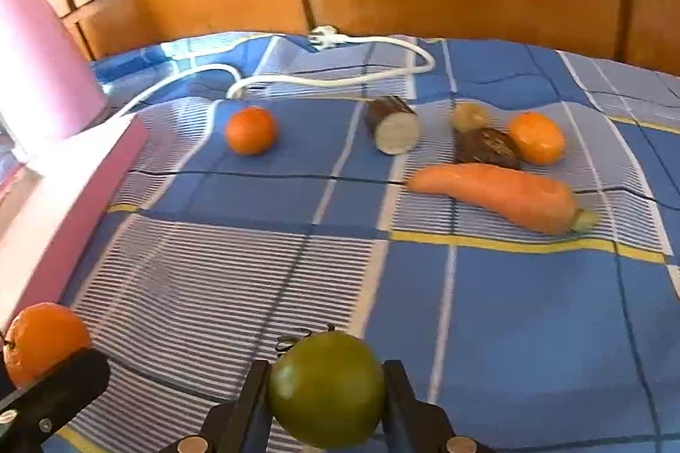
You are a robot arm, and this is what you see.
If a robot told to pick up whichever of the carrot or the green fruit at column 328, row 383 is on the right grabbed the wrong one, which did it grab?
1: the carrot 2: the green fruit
2: the green fruit
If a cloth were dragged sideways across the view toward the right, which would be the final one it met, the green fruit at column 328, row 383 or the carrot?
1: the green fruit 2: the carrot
2: the carrot
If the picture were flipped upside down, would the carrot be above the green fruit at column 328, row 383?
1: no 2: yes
1: no
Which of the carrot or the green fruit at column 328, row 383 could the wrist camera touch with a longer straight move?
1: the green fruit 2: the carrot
2: the carrot
